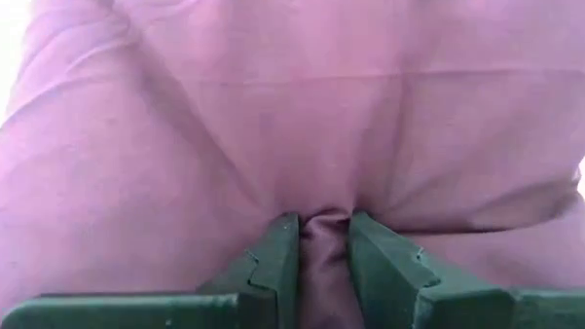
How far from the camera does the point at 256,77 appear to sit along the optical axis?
0.131 m

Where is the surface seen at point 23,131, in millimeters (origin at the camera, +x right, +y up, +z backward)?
(-115, 14, -134)

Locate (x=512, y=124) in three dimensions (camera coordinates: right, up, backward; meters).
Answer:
(0.082, 0.015, -0.117)

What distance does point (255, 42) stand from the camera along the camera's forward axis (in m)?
0.134

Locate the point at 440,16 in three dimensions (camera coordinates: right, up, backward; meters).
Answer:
(0.060, 0.060, -0.127)

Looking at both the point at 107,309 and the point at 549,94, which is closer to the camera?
the point at 107,309

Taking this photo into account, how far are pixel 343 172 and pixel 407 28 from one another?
6.5cm

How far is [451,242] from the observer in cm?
10.9

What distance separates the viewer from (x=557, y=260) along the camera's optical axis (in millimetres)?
105

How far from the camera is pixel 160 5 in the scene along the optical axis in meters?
0.143

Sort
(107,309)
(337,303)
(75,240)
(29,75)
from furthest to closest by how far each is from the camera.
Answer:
(29,75)
(75,240)
(337,303)
(107,309)

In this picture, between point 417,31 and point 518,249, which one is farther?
point 417,31

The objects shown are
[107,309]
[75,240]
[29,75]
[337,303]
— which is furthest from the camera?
[29,75]

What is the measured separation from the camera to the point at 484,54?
0.404ft

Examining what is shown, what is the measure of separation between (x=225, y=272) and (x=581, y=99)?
5.56 inches

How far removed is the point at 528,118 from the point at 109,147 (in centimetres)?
16.5

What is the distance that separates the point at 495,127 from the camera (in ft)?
0.383

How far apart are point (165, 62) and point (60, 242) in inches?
3.28

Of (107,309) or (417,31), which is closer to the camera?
(107,309)

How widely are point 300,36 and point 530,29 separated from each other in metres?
0.091

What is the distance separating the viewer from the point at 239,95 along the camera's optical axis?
0.130m

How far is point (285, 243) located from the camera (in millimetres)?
79

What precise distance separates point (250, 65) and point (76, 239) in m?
0.097
